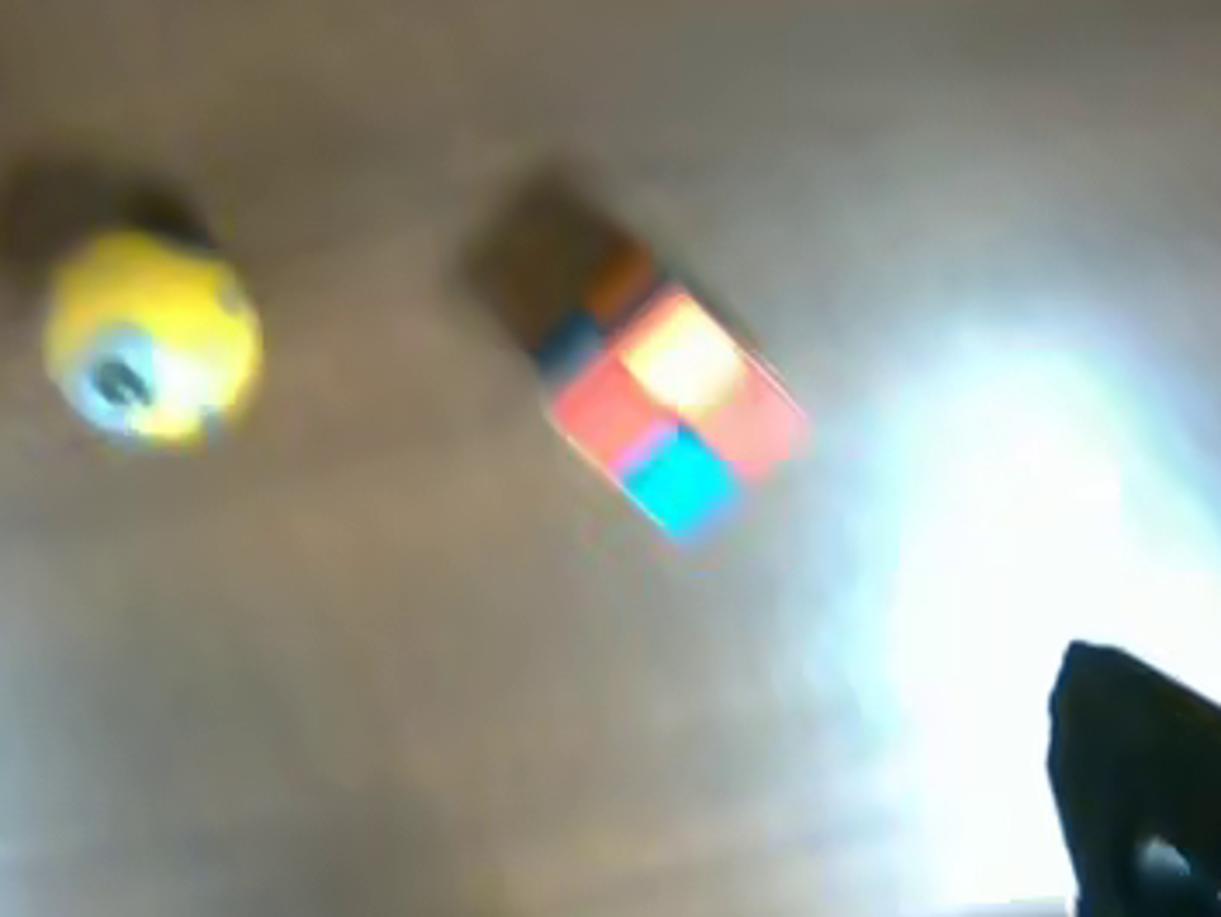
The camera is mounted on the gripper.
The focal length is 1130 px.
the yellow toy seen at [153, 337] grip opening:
5.7 cm
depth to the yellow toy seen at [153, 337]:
29.1 cm
